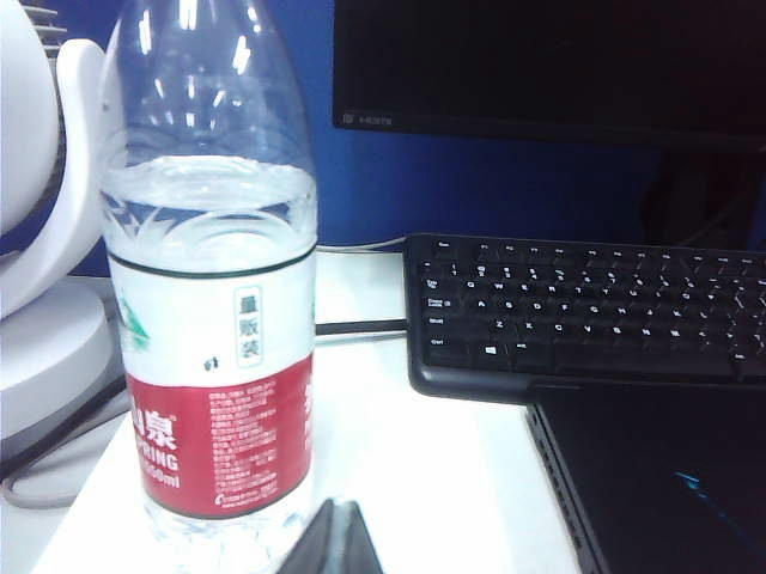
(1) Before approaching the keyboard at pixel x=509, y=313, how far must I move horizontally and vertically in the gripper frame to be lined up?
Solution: Right 8.2 centimeters, down 10.6 centimeters.
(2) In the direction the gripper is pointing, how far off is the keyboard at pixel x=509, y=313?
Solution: Approx. 23.7 centimeters.
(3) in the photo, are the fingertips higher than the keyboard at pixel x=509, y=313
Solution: No.
